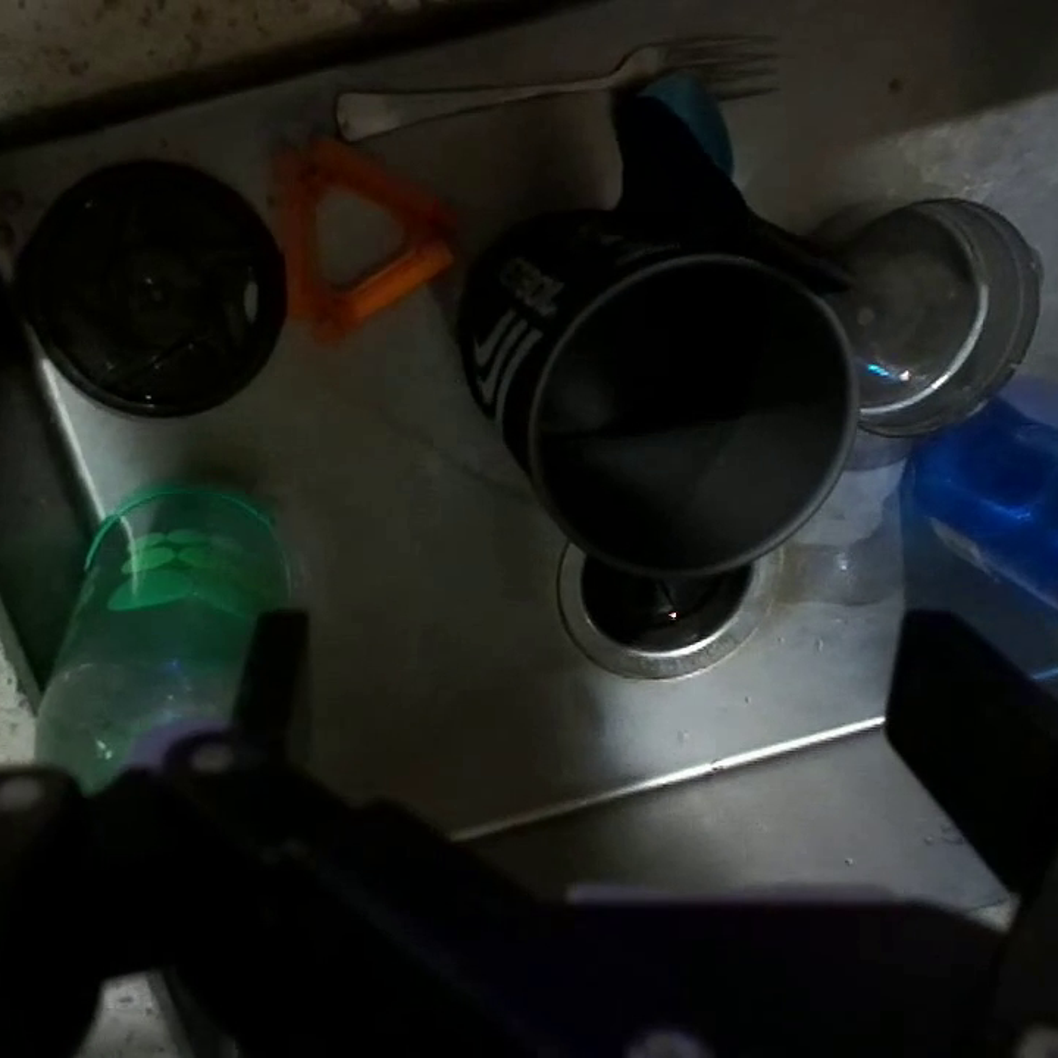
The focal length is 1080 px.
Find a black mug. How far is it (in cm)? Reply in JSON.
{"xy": [651, 340], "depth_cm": 39.3}
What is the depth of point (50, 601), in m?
0.416
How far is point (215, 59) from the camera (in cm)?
29.7
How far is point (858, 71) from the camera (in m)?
0.470
